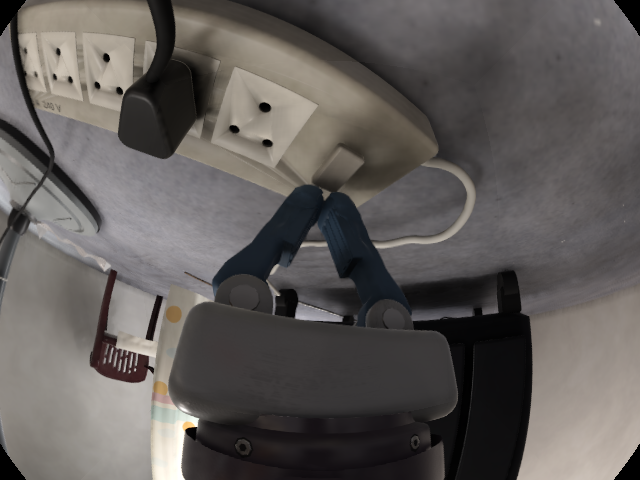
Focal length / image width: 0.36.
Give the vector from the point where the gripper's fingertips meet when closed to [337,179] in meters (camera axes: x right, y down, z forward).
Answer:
(0.009, -0.012, -0.005)

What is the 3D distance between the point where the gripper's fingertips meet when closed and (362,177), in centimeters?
2.9

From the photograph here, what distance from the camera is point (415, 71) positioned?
0.091 metres

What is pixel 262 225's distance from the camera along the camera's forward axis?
266mm

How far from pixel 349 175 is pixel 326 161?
0.014 meters

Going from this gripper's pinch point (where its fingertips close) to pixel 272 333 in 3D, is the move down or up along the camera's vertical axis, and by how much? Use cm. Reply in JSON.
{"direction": "down", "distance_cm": 3.9}

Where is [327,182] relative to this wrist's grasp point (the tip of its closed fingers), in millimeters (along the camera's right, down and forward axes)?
(4, -11, -3)

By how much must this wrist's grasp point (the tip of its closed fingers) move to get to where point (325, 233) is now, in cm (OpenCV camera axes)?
(0.2, 1.6, -0.8)

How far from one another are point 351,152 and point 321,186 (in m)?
0.026

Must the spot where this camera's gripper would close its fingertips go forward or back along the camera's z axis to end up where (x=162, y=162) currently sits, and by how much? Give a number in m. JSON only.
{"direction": "forward", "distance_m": 0.051}

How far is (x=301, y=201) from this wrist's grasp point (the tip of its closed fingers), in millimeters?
21

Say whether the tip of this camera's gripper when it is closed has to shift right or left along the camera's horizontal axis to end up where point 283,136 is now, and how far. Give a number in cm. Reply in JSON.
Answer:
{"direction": "left", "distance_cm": 1.8}

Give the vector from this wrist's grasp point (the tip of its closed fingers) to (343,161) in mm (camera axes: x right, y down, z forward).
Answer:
(11, -19, -14)

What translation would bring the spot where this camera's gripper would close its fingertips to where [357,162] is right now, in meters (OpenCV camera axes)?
(0.018, -0.019, -0.014)

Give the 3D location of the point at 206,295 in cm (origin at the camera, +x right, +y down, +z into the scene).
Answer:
(-49.9, 24.4, 90.0)

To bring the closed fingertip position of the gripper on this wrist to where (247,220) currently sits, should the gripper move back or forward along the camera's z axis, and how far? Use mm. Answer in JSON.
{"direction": "forward", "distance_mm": 137}

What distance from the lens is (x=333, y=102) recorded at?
8.4 cm

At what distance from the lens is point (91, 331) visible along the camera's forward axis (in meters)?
1.104

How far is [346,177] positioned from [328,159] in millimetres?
14

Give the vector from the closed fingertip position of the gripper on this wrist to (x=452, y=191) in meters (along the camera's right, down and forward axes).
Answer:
(0.114, -0.023, 0.050)
